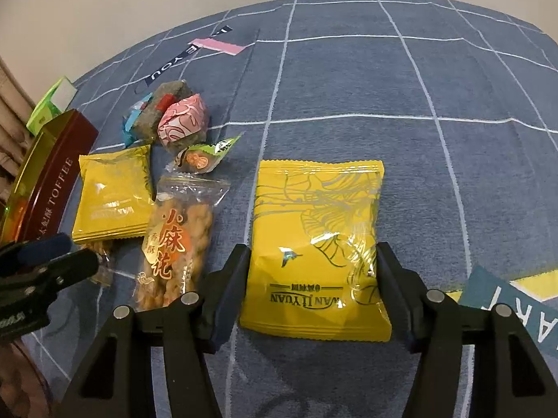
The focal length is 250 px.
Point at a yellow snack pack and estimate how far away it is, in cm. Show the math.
Pixel: (316, 233)
Edges: (251, 247), (376, 251)
Span in the image = √((376 - 251)² + (251 - 247)²) = 125 px
True span ≈ 5.8 cm
Distance from the camera = focal length · true span / span in the image = 250 · 5.8 / 125 = 11.6 cm
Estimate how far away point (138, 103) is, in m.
0.187
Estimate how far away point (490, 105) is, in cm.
16.3
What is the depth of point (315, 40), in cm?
23.4
